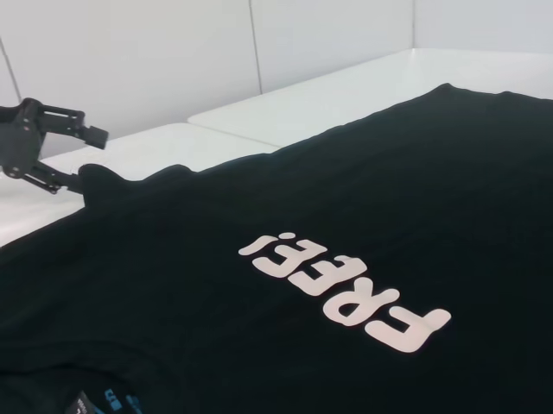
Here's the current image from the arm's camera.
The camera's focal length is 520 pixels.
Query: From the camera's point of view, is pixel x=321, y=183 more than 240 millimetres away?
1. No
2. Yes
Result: 2. Yes
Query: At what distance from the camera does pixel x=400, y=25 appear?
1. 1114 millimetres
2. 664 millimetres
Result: 1. 1114 millimetres
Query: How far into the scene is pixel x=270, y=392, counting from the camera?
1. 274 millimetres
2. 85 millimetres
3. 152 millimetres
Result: 1. 274 millimetres
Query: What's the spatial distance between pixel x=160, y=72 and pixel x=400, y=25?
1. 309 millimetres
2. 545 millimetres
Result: 2. 545 millimetres
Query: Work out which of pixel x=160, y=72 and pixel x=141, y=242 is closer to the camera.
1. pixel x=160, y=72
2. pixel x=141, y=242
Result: 2. pixel x=141, y=242
